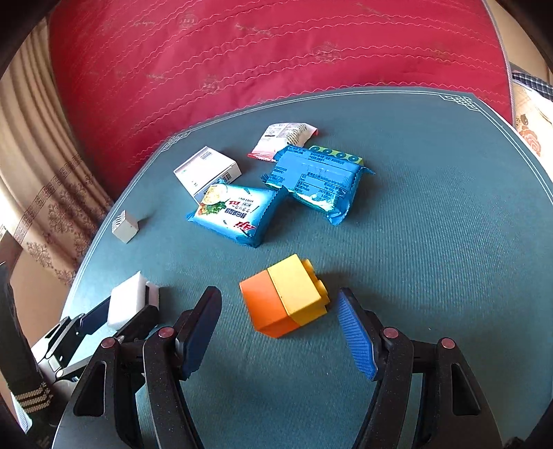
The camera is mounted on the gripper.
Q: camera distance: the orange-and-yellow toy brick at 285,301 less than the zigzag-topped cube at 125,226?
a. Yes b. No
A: a
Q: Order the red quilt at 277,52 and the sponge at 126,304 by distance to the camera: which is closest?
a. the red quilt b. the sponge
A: b
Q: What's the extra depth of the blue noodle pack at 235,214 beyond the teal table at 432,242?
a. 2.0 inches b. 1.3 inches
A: a
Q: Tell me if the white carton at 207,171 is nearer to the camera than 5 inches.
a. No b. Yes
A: a
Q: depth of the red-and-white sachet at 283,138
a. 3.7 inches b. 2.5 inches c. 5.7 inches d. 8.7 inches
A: d
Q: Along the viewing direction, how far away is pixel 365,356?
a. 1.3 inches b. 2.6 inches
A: b
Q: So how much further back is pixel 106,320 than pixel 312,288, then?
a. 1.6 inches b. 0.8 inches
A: a
